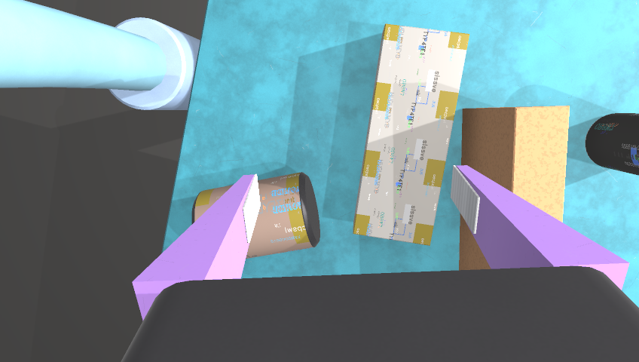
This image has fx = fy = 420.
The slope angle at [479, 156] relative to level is 90°.
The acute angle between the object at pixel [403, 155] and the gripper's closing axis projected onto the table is 80°.
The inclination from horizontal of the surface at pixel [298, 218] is 2°.
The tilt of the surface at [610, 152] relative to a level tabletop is 90°.
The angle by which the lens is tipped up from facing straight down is 11°.
